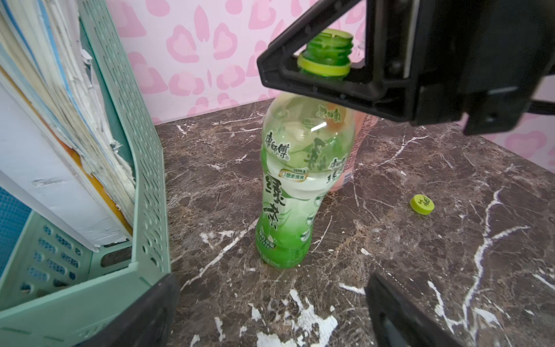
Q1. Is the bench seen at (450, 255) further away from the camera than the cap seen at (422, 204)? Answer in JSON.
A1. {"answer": false}

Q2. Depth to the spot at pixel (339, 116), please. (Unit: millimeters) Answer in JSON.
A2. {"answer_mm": 127}

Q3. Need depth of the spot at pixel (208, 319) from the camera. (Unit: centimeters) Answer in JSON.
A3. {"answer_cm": 19.9}

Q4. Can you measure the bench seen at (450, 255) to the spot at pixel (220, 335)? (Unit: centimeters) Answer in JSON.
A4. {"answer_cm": 30.4}

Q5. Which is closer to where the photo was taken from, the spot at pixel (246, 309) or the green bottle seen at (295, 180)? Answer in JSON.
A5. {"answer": "green bottle seen at (295, 180)"}

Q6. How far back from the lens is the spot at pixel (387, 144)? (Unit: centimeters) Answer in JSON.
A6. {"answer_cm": 42.3}

